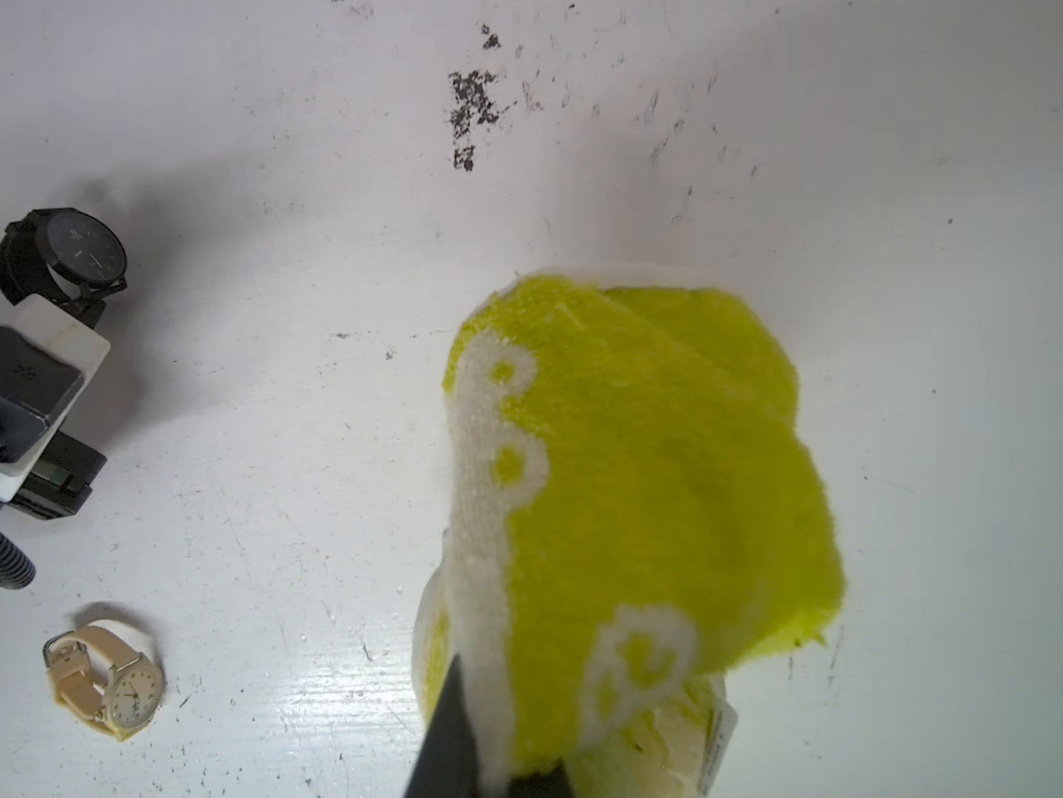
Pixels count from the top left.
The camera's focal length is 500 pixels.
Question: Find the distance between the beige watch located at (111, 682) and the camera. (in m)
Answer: Approximately 0.274 meters.

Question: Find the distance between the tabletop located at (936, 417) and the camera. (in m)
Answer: Approximately 0.221 meters.

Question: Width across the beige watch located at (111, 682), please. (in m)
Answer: Maybe 0.051 meters.

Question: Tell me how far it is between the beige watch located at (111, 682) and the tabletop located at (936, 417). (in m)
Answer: The distance is about 0.432 meters.

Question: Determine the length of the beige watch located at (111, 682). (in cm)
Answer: 7.8 centimeters end to end.

